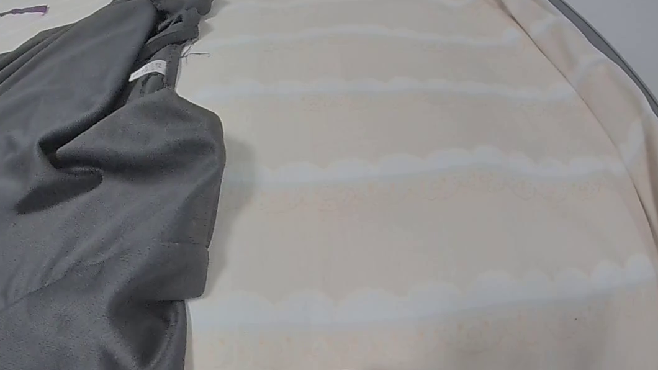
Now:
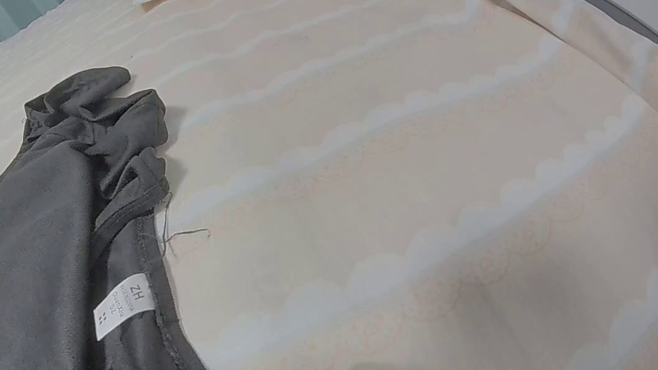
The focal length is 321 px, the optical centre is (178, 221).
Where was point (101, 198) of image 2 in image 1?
[156, 31]
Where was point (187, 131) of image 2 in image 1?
[223, 13]
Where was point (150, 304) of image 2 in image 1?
[163, 72]
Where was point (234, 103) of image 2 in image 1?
[260, 5]
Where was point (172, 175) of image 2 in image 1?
[202, 29]
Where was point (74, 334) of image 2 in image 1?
[116, 80]
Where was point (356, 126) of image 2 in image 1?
[324, 31]
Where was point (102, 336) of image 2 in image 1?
[131, 80]
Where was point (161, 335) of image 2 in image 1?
[163, 86]
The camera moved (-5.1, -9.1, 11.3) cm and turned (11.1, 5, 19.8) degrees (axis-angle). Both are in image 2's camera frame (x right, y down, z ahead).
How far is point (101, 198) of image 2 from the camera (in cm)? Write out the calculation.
In image 1: (156, 31)
Lens distortion: too large to triangulate
Depth ≈ 19.3 cm
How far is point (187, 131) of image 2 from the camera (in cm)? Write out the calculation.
In image 1: (223, 13)
Lens distortion: too large to triangulate
Depth ≈ 21.6 cm
